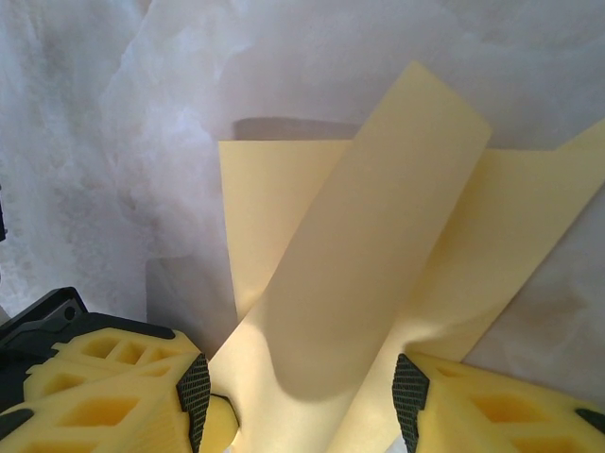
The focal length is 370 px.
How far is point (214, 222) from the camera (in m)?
0.126
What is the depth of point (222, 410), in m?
0.119
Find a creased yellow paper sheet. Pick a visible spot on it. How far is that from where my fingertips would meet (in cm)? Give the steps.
Where the fingertips would meet: pixel (305, 370), depth ≈ 9.3 cm
Creased yellow paper sheet: pixel (290, 368), depth ≈ 10.5 cm
Forward = object depth - fingertip depth = 10.5 - 9.3 = 1.2 cm
Right of the fingertips ≈ -0.4 cm
Down from the fingertips ≈ 0.4 cm
Straight-line distance = √(forward² + right² + down²) = √(1.2² + (-0.4)² + 0.4²) = 1.3 cm
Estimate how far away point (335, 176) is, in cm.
8.6
